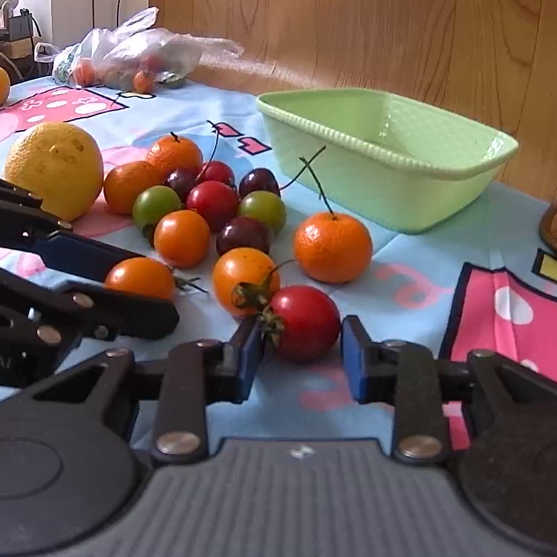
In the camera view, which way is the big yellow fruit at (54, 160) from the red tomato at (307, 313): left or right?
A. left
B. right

A

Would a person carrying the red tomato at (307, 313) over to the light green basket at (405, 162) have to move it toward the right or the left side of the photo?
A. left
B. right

B

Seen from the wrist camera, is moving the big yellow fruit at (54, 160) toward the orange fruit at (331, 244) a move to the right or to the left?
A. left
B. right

B

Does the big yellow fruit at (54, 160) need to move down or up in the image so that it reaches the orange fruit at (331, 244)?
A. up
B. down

B

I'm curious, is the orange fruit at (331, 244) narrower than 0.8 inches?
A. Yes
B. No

B

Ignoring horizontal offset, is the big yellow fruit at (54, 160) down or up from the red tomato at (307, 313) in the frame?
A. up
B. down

A

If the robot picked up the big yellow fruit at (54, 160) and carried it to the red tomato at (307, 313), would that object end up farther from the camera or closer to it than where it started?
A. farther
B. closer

B

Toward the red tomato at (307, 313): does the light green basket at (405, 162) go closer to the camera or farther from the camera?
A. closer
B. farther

A

